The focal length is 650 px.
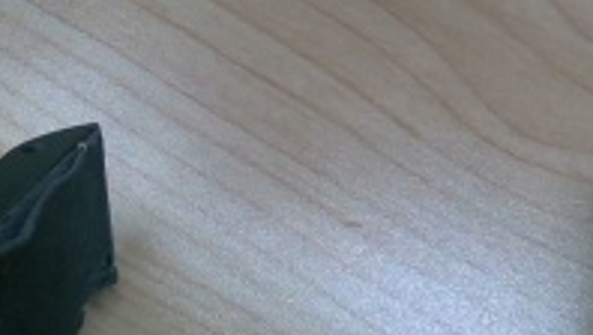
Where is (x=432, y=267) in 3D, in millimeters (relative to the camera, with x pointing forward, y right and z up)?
(101, 21, -15)

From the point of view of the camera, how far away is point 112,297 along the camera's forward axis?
10.2 centimetres

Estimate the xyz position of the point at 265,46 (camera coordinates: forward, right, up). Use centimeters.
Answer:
(11.8, -0.6, 2.2)

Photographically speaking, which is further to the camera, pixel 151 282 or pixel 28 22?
pixel 28 22

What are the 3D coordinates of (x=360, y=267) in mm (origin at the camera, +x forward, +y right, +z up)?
(102, 10, -15)

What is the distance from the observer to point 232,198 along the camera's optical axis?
107 mm

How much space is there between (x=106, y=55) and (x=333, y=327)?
63mm

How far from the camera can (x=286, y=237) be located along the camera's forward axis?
10.4 centimetres

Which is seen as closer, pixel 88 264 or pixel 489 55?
pixel 88 264

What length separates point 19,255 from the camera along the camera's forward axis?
2.61 inches

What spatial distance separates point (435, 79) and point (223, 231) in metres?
0.046

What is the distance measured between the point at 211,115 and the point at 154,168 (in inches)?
0.52

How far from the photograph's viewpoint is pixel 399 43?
11.8 centimetres

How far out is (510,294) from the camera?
9.9 centimetres

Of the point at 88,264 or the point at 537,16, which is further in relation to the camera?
the point at 537,16

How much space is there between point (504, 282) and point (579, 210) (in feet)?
0.059

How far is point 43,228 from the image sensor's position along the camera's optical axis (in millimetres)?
71

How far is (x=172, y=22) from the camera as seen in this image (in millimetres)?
121

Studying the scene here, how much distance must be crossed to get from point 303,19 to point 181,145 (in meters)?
0.033

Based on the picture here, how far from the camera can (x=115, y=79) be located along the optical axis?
0.117 meters

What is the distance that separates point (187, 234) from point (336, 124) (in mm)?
31
